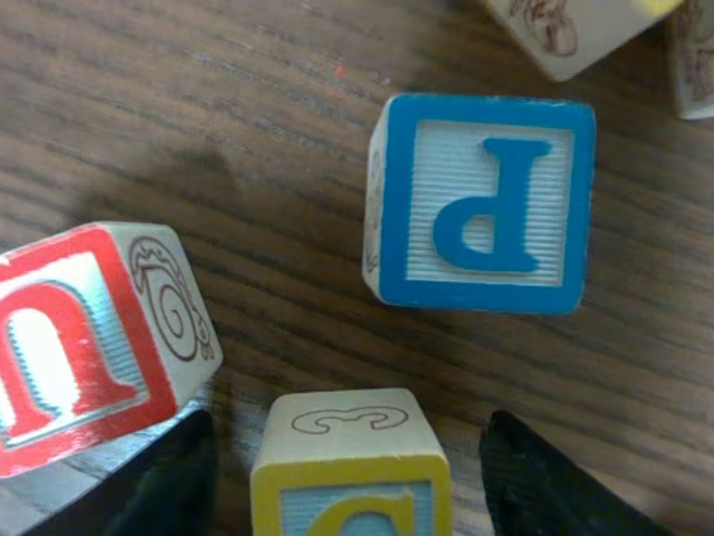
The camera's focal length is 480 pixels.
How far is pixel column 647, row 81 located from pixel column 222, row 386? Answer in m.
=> Roughly 0.107 metres
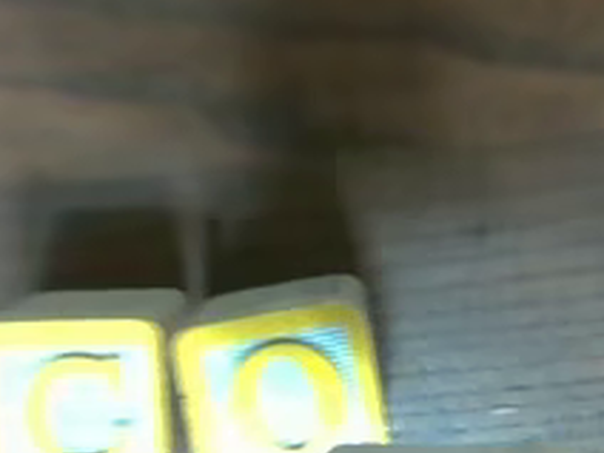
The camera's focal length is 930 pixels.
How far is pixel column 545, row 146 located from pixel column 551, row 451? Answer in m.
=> Roughly 0.087 metres
